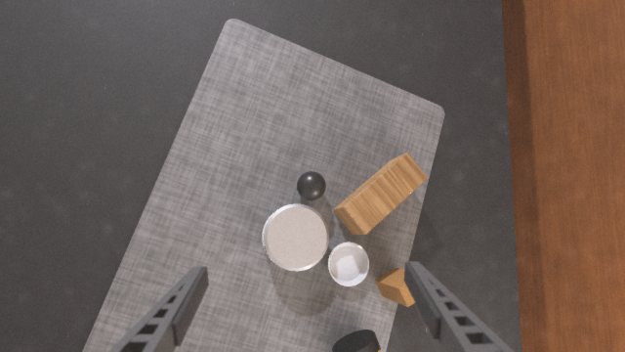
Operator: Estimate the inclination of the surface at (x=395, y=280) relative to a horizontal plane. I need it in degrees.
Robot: 90
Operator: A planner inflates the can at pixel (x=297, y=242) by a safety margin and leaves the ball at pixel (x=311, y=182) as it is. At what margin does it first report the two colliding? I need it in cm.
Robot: 0.9
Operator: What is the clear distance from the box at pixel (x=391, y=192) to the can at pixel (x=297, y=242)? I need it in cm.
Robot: 2.5
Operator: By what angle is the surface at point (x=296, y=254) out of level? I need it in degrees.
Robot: 0
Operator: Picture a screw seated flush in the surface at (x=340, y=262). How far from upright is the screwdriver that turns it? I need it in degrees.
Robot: 0
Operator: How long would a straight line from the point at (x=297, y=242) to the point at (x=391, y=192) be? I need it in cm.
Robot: 13.9
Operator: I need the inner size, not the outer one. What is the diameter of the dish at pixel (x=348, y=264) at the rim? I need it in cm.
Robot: 5.4
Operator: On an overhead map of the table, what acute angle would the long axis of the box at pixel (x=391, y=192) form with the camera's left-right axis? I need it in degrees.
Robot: 40
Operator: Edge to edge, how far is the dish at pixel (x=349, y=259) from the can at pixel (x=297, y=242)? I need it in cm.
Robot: 1.2
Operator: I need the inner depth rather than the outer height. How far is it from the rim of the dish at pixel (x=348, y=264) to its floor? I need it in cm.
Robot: 0.9
